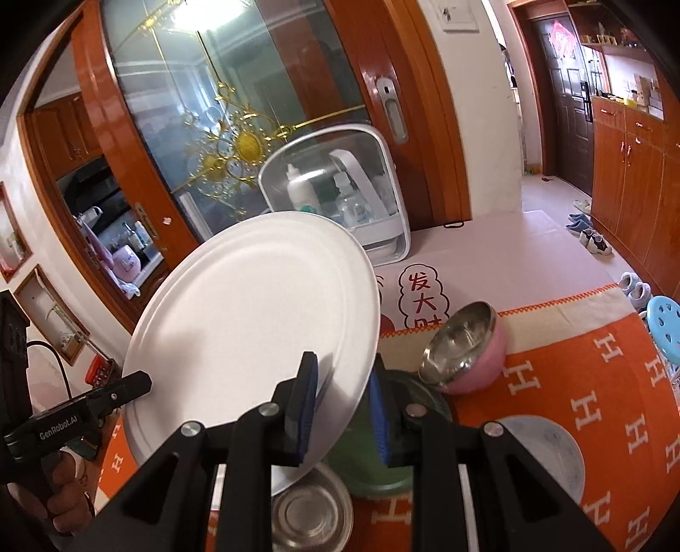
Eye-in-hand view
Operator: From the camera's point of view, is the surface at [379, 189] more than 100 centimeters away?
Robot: no
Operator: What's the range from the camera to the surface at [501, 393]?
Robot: 27.4 centimeters
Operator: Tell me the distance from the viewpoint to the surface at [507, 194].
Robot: 53.3 centimeters
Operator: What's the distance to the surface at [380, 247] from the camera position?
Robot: 52.7 centimeters
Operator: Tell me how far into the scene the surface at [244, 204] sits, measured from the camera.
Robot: 67.2 centimeters
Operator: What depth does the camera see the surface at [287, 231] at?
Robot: 17.7 centimeters
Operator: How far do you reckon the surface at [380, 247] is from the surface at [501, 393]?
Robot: 36.2 centimeters
